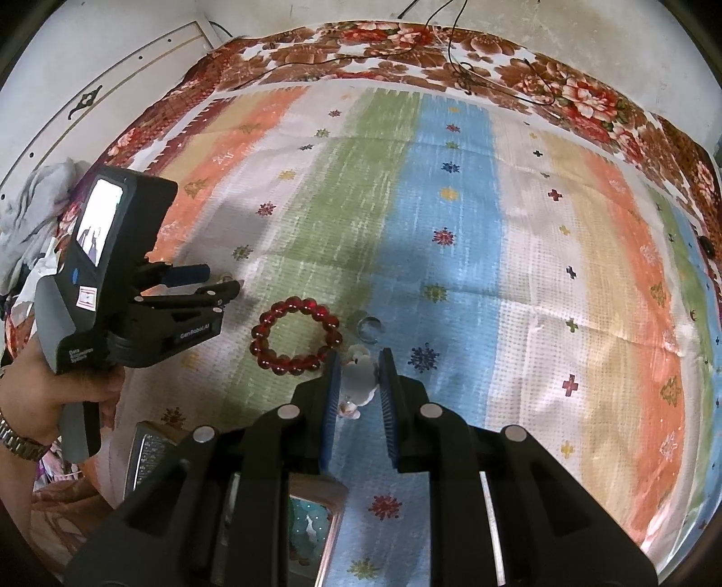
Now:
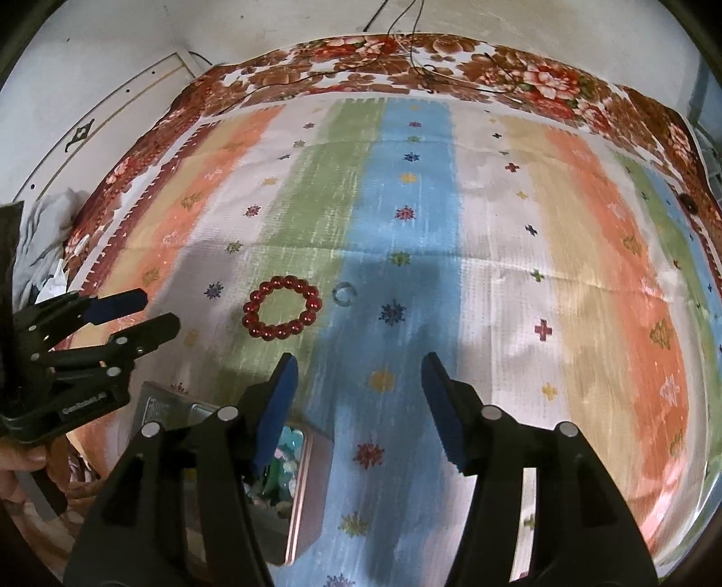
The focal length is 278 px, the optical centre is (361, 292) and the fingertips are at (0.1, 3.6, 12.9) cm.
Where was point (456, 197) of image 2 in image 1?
[500, 225]
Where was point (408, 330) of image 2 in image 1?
[439, 379]
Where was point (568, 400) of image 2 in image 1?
[581, 457]
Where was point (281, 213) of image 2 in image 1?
[300, 218]
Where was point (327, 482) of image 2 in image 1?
[339, 530]
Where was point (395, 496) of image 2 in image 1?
[410, 547]
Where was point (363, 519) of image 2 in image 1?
[374, 566]
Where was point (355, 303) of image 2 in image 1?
[382, 342]
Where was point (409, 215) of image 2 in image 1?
[448, 240]
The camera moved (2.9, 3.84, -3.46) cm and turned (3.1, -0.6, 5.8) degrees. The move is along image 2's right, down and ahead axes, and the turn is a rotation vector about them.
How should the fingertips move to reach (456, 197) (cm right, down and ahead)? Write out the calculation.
In image 1: (500, 225)
Lens distortion: too large to triangulate
Estimated depth ≈ 29.4 cm
Right of the camera ≈ 11.0 cm
Down from the camera ≈ -10.9 cm
Offset = (right, down, depth) − fingertips = (11.0, -10.9, 29.4) − (0.1, 3.6, 12.9) = (10.9, -14.5, 16.5) cm
Is that point where the fingertips would close? no
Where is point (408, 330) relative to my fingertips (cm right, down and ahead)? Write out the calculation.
In image 1: (439, 379)
Lens distortion: too large to triangulate
Estimated depth ≈ 22.7 cm
Right of the camera = (x − centre x) × depth ÷ focal length = (408 − 361) × 22.7 ÷ 278 = 3.8 cm
Down from the camera = (y − centre y) × depth ÷ focal length = (330 − 292) × 22.7 ÷ 278 = 3.1 cm
Offset = (right, down, depth) − fingertips = (3.8, 3.1, 22.7) − (0.1, 3.6, 12.9) = (3.7, -0.5, 9.8) cm
Is that point where the fingertips would close? no
